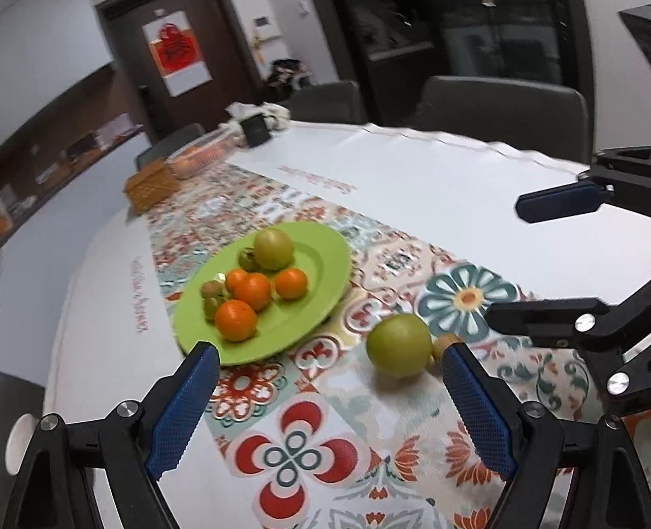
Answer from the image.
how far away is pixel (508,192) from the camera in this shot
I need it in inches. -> ~14.0 inches
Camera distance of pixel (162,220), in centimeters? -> ~69.1 centimeters
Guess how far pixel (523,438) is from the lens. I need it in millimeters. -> ~60 millimeters
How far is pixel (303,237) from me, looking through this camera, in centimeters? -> ~38.8 centimeters
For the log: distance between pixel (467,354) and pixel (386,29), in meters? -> ~3.159 meters
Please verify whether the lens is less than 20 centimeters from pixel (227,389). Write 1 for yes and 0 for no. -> 0
